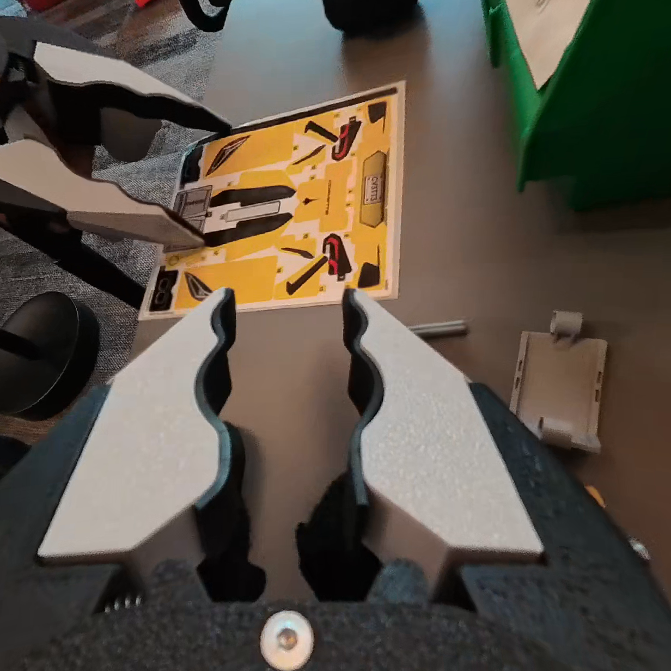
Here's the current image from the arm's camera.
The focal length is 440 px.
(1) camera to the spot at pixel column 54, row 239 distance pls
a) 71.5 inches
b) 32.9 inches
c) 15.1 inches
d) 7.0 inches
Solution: c
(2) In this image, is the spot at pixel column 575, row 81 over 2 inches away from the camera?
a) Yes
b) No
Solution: a
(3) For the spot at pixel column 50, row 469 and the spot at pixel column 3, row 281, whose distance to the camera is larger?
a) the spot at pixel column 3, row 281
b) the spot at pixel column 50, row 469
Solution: a
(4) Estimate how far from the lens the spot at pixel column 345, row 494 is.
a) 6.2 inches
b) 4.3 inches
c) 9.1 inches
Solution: a
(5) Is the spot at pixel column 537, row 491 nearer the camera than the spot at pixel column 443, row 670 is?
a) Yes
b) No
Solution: b
